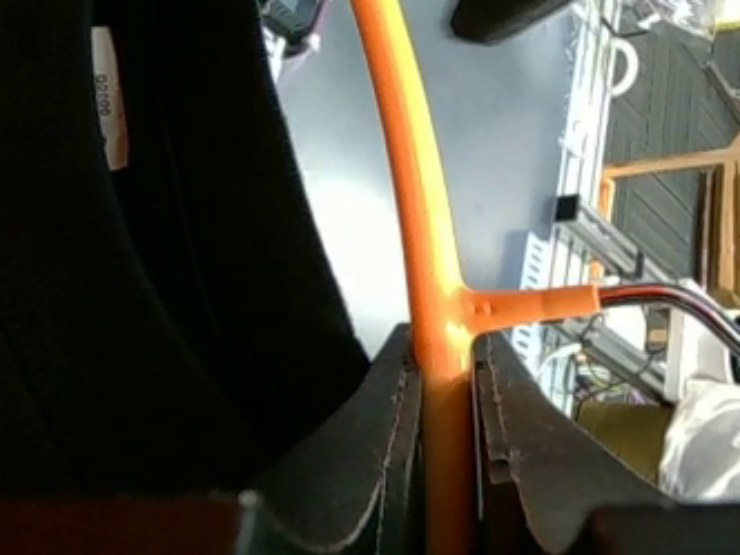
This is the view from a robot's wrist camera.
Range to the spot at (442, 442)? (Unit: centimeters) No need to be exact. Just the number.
11

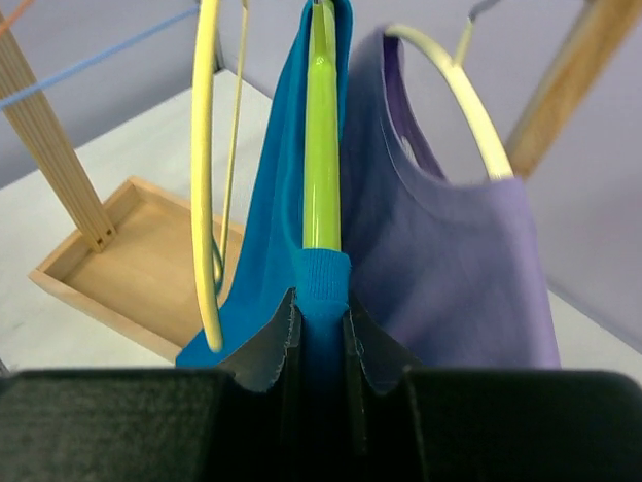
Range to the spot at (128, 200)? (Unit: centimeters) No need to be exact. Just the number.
73

